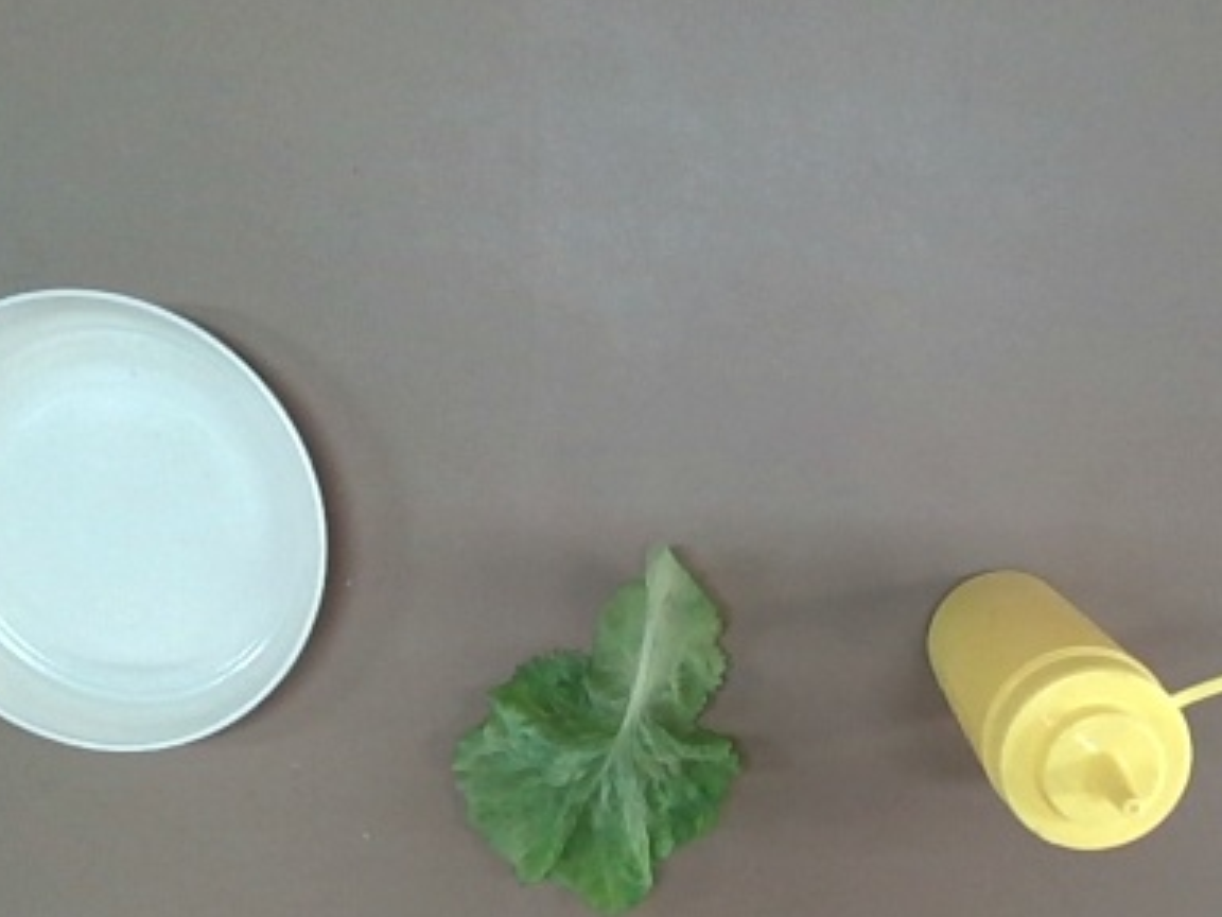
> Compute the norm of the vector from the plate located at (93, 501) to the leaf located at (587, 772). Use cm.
Straight line: 24.8 cm.
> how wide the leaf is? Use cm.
Just about 13.9 cm.
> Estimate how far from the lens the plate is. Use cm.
Looks like 54.0 cm.
